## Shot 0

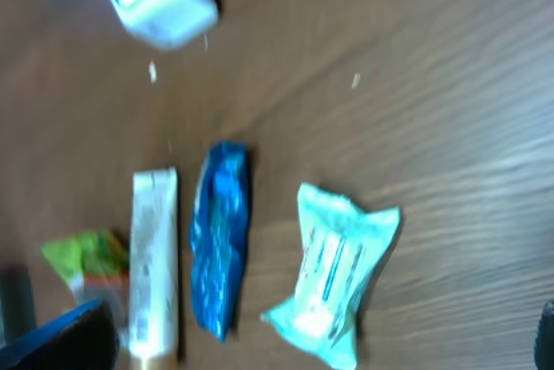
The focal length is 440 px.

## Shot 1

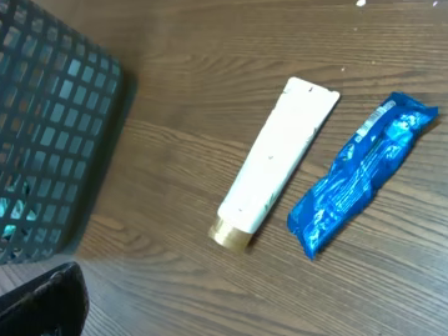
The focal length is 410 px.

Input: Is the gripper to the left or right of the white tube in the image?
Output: Left.
